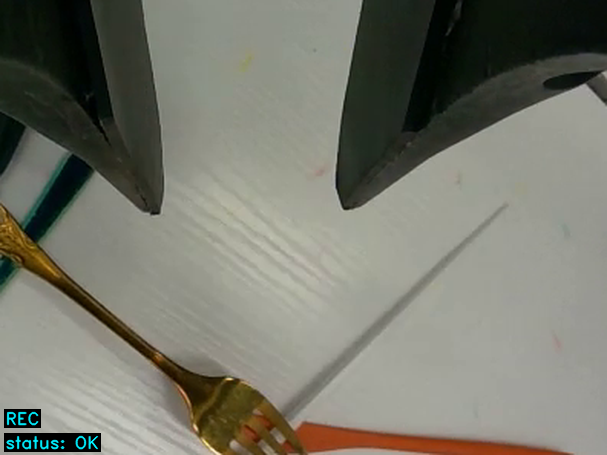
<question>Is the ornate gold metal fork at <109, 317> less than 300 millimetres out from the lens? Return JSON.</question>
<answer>{"estimate": true}</answer>
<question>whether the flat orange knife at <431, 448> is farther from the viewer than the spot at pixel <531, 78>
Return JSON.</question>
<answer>{"estimate": true}</answer>
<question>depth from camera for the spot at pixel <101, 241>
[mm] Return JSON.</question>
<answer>{"estimate_mm": 217}</answer>
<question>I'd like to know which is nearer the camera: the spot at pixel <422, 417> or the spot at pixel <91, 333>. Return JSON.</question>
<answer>{"estimate": "spot at pixel <91, 333>"}</answer>
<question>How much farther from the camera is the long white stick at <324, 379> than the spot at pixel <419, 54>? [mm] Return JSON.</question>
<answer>{"estimate_mm": 164}</answer>
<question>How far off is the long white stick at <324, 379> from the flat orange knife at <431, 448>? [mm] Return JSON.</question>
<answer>{"estimate_mm": 62}</answer>
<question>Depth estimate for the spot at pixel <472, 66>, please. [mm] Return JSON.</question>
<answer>{"estimate_mm": 72}</answer>
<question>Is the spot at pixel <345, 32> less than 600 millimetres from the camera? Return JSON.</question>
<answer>{"estimate": true}</answer>
